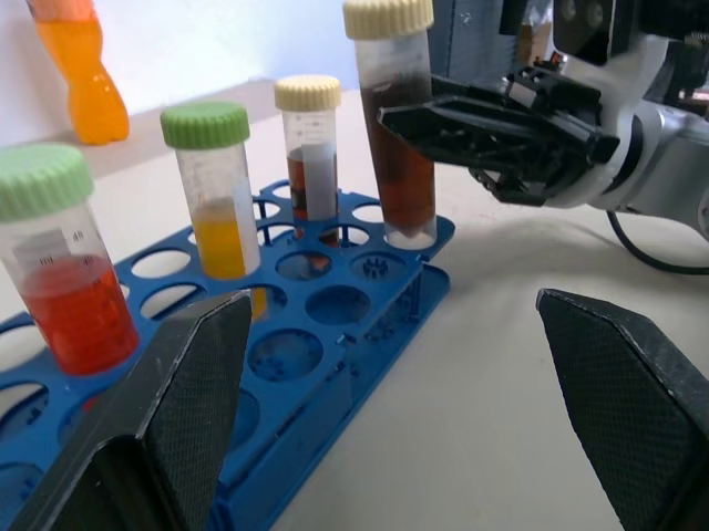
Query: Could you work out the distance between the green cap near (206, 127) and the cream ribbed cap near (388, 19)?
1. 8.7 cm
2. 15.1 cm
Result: 1
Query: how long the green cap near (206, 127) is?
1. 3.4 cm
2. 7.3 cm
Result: 1
